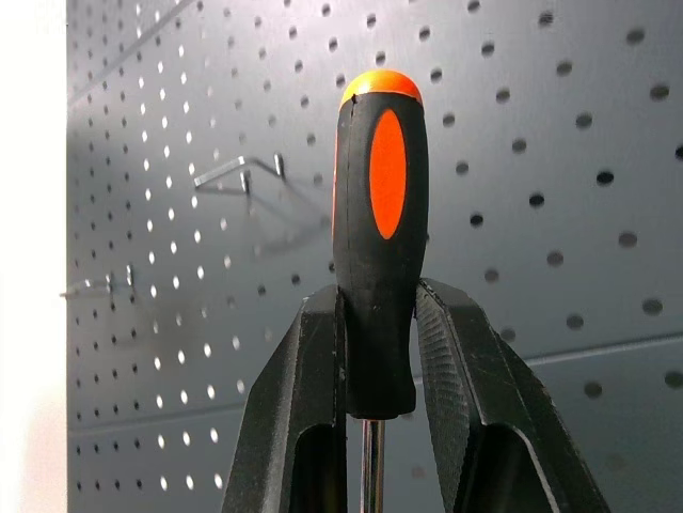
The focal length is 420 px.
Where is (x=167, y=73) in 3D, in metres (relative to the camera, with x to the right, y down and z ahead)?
(-0.130, -0.142, 0.318)

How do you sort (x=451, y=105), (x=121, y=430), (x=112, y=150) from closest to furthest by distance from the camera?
(x=451, y=105), (x=121, y=430), (x=112, y=150)

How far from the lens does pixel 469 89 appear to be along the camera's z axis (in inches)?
7.36

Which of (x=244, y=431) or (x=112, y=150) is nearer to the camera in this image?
(x=244, y=431)

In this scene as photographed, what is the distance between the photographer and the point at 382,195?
94 mm

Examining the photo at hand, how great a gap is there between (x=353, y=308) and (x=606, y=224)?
11.4cm

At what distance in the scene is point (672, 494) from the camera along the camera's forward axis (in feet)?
0.44

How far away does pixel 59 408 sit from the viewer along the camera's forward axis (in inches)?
13.96

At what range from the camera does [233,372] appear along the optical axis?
24.1 cm

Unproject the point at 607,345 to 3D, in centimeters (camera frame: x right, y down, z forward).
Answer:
(9.6, 3.0, 14.8)

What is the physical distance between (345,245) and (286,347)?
30 millimetres

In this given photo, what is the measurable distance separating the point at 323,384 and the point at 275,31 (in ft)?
0.83

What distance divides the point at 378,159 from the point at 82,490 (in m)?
0.34

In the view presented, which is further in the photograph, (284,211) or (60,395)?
(60,395)

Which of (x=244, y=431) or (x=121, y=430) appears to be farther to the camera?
(x=121, y=430)

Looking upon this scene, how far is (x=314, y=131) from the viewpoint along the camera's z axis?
233 mm

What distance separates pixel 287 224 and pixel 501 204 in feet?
0.37

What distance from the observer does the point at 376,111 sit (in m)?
0.09

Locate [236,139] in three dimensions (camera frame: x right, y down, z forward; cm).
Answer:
(-6.4, -7.7, 26.6)

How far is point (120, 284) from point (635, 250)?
322 mm

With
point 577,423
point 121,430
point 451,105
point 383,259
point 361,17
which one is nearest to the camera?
point 383,259

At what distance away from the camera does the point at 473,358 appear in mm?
69

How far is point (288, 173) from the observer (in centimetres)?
23.9
